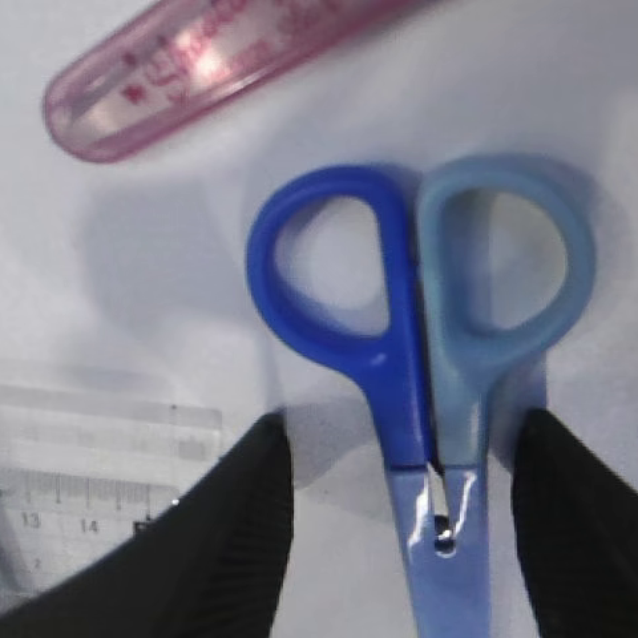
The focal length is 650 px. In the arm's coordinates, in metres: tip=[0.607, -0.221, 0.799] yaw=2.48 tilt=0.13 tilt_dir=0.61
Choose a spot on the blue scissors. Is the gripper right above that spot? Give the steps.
Blue scissors: at (423, 346)
Where the gripper would land: (399, 430)
Error right in the image ≈ 0.004 m
Error up in the image ≈ 0.021 m
Image right, in the arm's axes = (cos(yaw), sin(yaw)) = (cos(2.48), sin(2.48)) = (-0.789, 0.614)
Image up, in the arm's axes = (-sin(yaw), cos(yaw)) = (-0.614, -0.789)
Move = error right × image right + error up × image up = 0.004 × (-0.789, 0.614) + 0.021 × (-0.614, -0.789) = (-0.016, -0.014) m
Goal = tip + move = (0.607, -0.221) + (-0.016, -0.014) = (0.591, -0.235) m
Length of the move = √((-0.016)² + (-0.014)²) = 0.021 m
Lined up (within 0.02 m)? 0.021 ≥ 0.02, so no
